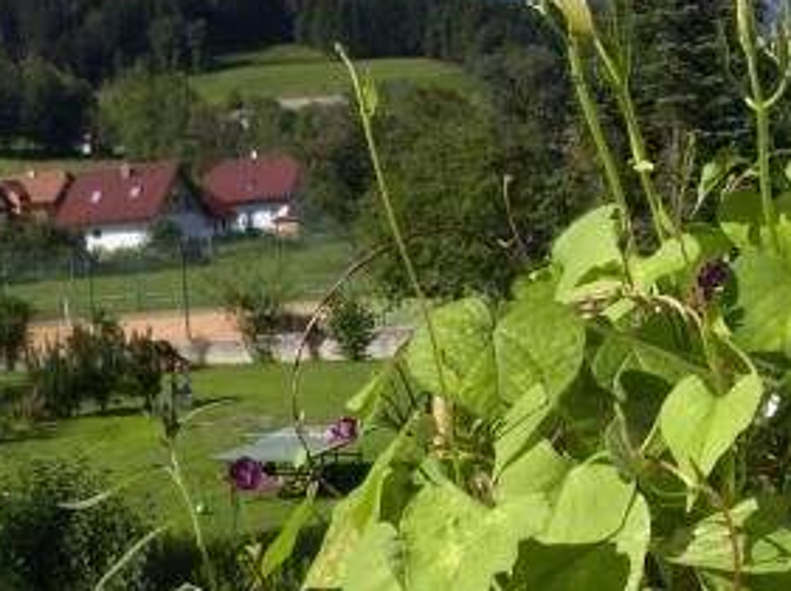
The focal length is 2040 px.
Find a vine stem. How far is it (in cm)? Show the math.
Location: (403, 254)
Endpoints: (342, 49), (454, 457)
Apparent size = √((454 − 342)² + (457 − 49)²) = 423 px
Real size ≈ 21.1 cm
Depth = focal length × real size / apparent size = 2040 × 21.1 / 423 = 101.8 cm
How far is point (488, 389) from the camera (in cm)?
99.9
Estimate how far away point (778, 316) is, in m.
0.994
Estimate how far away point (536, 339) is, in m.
0.984
